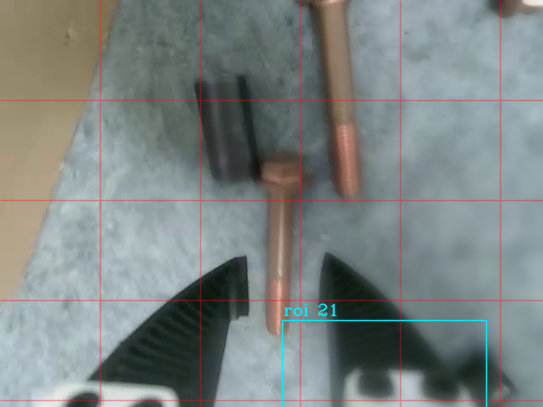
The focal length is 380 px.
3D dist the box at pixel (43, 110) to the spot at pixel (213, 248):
7.8 cm
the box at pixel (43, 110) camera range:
12.4 cm
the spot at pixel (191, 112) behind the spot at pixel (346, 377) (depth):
6.6 cm
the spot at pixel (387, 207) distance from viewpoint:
14.8 cm
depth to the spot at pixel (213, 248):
15.9 cm
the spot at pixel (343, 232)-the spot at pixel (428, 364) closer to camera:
the spot at pixel (428, 364)
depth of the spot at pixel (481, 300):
15.5 cm
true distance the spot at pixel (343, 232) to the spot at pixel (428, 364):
7.4 cm
